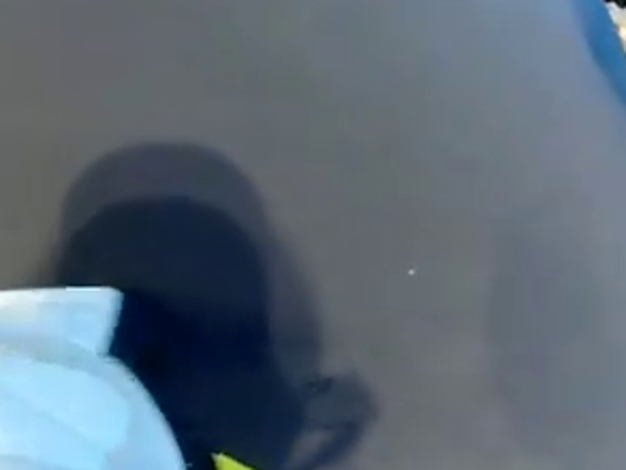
Q1. Which lies at a shorter distance from the camera: the surface at 548,218 or the surface at 206,116? Answer in a sentence.
A1. Looking at the surface at 548,218 and the surface at 206,116, what sits nearer the lens is the surface at 206,116.

Q2. Where along the depth axis is the surface at 77,35, counting from the camera? No need to be exact. Answer in a sentence.
A2. The camera sees the surface at 77,35 at a depth of 14 cm.

Q3. How far apart, point to point, are the surface at 206,116 and the surface at 340,146? No need to be exact. Answer in a sentence.
A3. distance from the surface at 206,116 to the surface at 340,146 is roughly 5 cm

Q4. Distance of the surface at 340,146 from the lens? No need to be exact. Answer in a sentence.
A4. The z-distance from the camera to the surface at 340,146 is 17 cm.

Q5. What's the depth to the surface at 306,319? No need to be exact. Answer in a sentence.
A5. From the viewpoint of this photo, the surface at 306,319 is 15 cm away.

